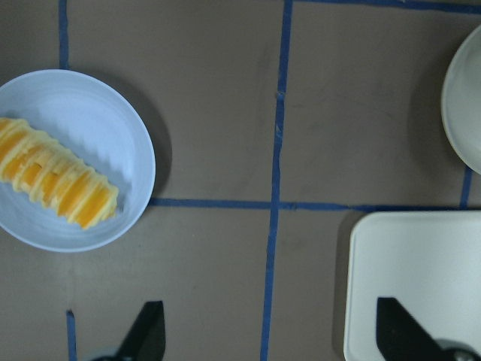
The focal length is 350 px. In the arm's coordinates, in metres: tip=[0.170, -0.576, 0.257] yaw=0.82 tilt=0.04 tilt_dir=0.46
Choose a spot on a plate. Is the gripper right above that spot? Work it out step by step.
Plate: pixel (69, 104)
Where the gripper would land: (244, 205)
Error right in the image ≈ -0.194 m
Error up in the image ≈ 0.120 m
Image right, in the arm's axes = (cos(yaw), sin(yaw)) = (cos(0.82), sin(0.82)) = (0.682, 0.731)
Image up, in the arm's axes = (-sin(yaw), cos(yaw)) = (-0.731, 0.682)
Move = error right × image right + error up × image up = -0.194 × (0.682, 0.731) + 0.120 × (-0.731, 0.682) = (-0.220, -0.060) m
Goal = tip + move = (0.170, -0.576) + (-0.220, -0.060) = (-0.050, -0.636) m
Distance to move = √((-0.220)² + (-0.060)²) = 0.228 m
Lined up (within 0.02 m)? 0.228 ≥ 0.02, so no
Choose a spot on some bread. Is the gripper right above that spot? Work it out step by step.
Bread: pixel (40, 168)
Where the gripper would land: (244, 205)
Error right in the image ≈ -0.212 m
Error up in the image ≈ 0.051 m
Image right, in the arm's axes = (cos(yaw), sin(yaw)) = (cos(0.82), sin(0.82)) = (0.682, 0.731)
Image up, in the arm's axes = (-sin(yaw), cos(yaw)) = (-0.731, 0.682)
Move = error right × image right + error up × image up = -0.212 × (0.682, 0.731) + 0.051 × (-0.731, 0.682) = (-0.182, -0.120) m
Goal = tip + move = (0.170, -0.576) + (-0.182, -0.120) = (-0.012, -0.696) m
Distance to move = √((-0.182)² + (-0.120)²) = 0.218 m
Lined up (within 0.02 m)? 0.218 ≥ 0.02, so no
